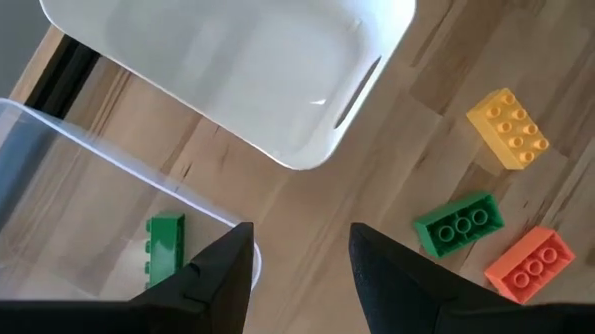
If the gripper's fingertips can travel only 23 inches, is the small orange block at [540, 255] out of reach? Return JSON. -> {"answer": false}
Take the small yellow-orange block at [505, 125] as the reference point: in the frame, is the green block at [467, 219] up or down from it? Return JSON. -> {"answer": "down"}
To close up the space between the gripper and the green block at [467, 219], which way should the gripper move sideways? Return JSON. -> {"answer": "right"}
